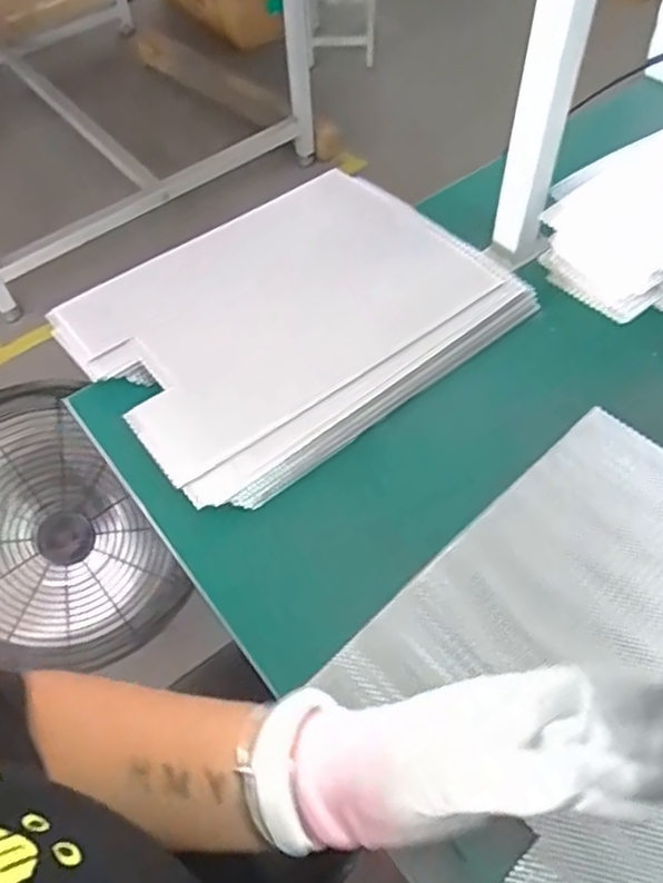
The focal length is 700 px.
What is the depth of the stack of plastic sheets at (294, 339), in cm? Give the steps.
Edge pixels: (168, 481), (488, 256)
Real size ≈ 35.8 cm
Size in pixels = √((488 - 168)² + (481 - 256)²) = 391 px
Depth = focal length × real size / size in pixels = 700 × 35.8 / 391 = 64.1 cm
